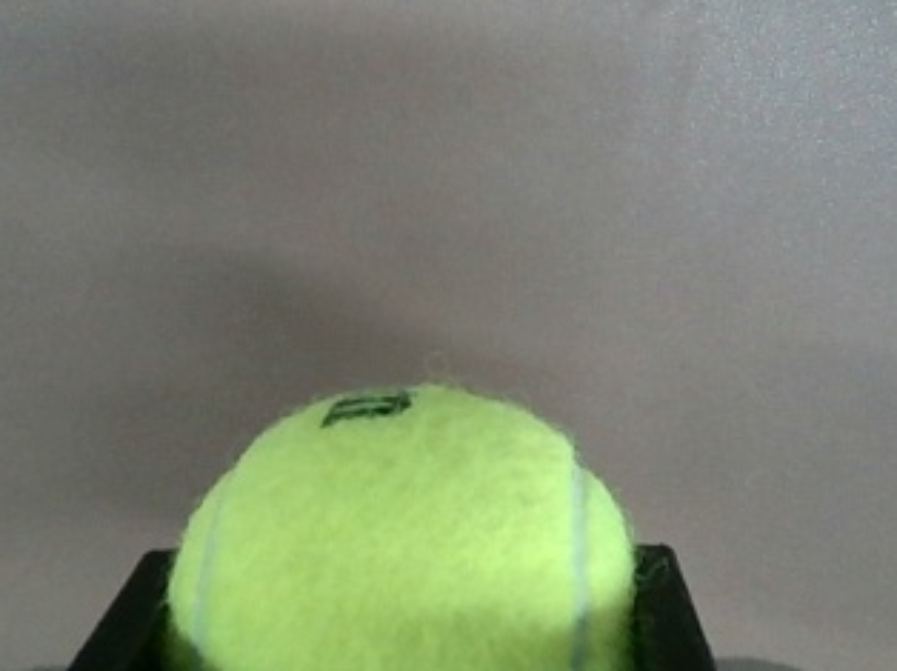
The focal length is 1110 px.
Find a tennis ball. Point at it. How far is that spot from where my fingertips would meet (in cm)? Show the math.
Where the fingertips would meet: pixel (408, 595), depth ≈ 16.4 cm
Tennis ball: pixel (401, 586), depth ≈ 12.9 cm
Ahead = object depth − fingertip depth = 12.9 − 16.4 = -3.5 cm
Right of the fingertips ≈ 0.2 cm
Down from the fingertips ≈ -1.4 cm
Distance = √(ahead² + right² + down²) = √((-3.5)² + 0.2² + (-1.4)²) = 3.8 cm
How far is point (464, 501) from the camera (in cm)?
13.5
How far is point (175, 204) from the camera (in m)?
0.261
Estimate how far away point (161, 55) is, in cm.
25.7
